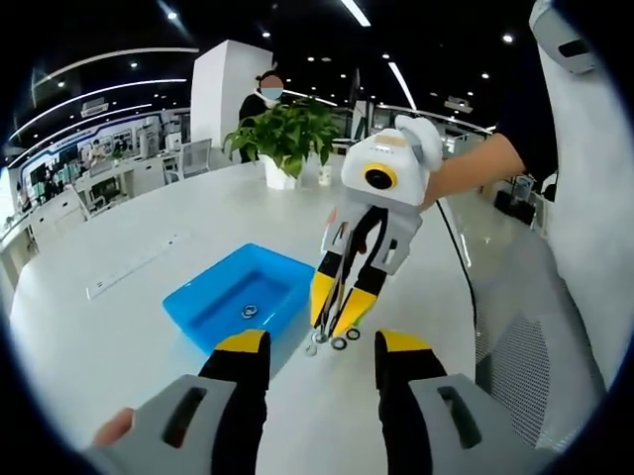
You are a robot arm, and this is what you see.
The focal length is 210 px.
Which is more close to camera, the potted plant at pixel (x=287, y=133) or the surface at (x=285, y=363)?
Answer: the surface at (x=285, y=363)
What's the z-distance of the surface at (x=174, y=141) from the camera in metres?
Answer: 2.424 m
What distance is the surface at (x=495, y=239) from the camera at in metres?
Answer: 2.386 m
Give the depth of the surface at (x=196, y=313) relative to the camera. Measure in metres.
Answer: 0.229 m
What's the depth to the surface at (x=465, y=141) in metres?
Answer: 4.209 m
